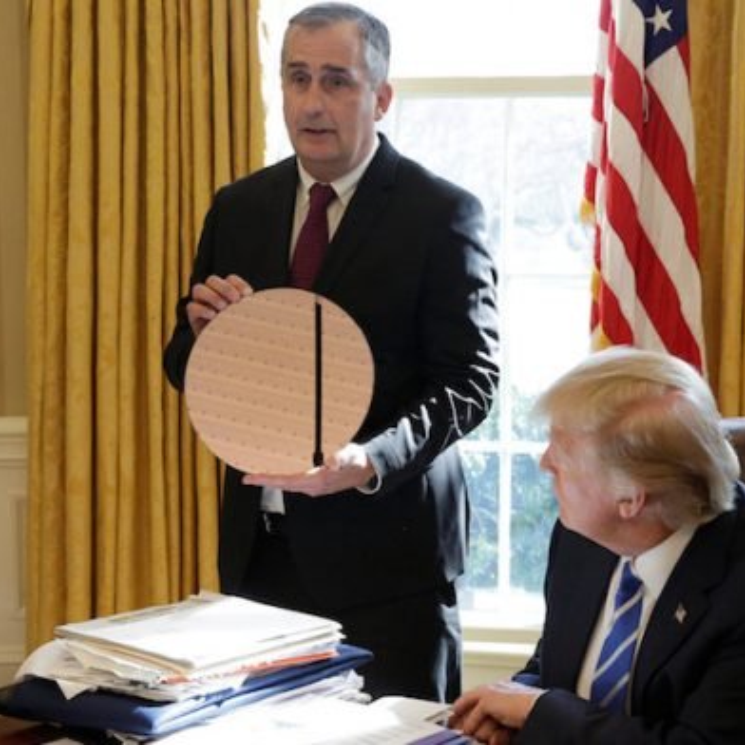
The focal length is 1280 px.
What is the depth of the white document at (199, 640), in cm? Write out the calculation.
Endpoints: (55, 631), (342, 636)
Real size ~ 33.0 cm
Size in pixels = sqrt((342 - 55)**2 + (636 - 631)**2) = 287 px
Depth = focal length * real size / size in pixels = 1280 * 33.0 / 287 = 147.2 cm
